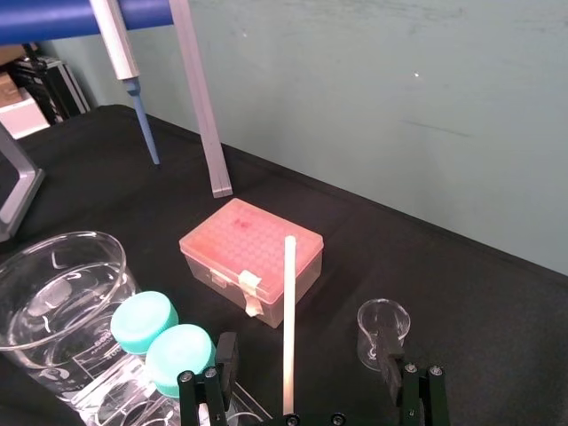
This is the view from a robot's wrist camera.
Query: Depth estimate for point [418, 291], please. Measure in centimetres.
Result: ~34 cm.
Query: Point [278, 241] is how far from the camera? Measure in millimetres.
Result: ~330 mm.
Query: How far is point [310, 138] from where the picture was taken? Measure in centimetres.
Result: ~84 cm.
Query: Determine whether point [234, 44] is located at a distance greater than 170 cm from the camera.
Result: No.
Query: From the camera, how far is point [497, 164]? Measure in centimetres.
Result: ~60 cm.
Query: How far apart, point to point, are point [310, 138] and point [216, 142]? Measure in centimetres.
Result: ~44 cm.
